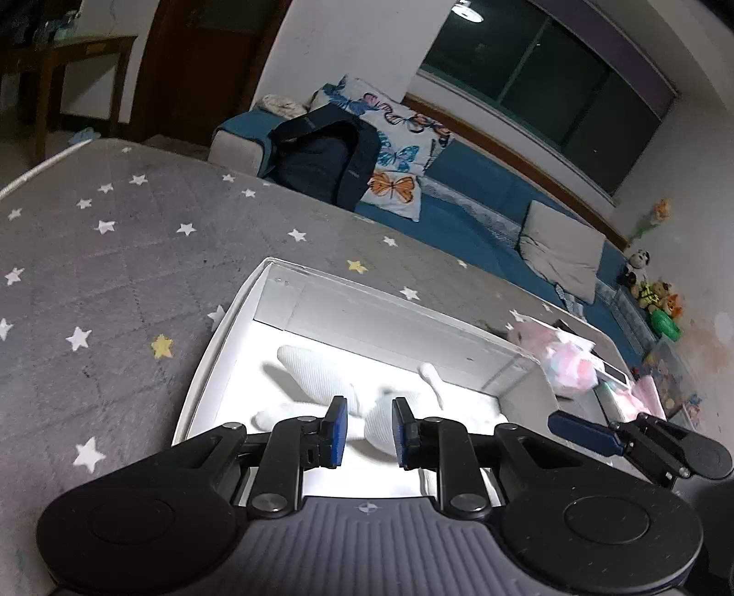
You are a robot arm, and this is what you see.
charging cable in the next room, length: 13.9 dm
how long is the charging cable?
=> 13.9 dm
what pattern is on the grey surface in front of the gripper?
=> white and yellow stars
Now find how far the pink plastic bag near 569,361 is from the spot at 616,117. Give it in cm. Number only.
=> 293
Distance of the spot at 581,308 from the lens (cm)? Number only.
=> 169
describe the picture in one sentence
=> A black two-jaw gripper is in front of an open white box holding white ribbed soft items on a grey star-patterned cover, with a blue sofa, cushions and a dark bag behind.
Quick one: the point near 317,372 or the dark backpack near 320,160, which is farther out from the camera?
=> dark backpack
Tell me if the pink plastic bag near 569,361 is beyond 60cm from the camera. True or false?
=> False
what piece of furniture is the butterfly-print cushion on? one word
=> sofa
